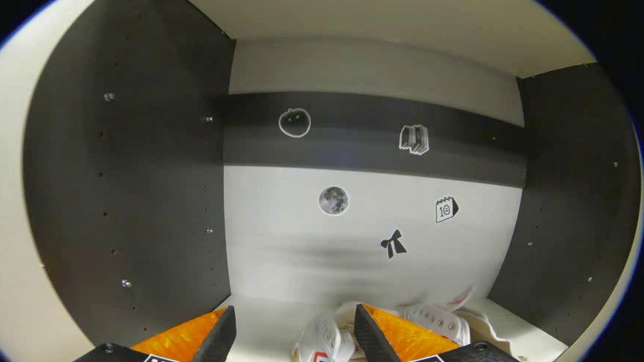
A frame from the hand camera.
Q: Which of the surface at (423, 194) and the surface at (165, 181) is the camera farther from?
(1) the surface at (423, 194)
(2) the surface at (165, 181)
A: (1) the surface at (423, 194)
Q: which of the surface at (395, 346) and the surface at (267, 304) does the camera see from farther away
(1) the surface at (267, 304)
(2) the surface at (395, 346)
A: (1) the surface at (267, 304)
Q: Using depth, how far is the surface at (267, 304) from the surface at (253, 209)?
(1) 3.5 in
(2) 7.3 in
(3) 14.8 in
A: (2) 7.3 in
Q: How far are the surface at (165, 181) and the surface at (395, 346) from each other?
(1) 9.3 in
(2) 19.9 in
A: (1) 9.3 in
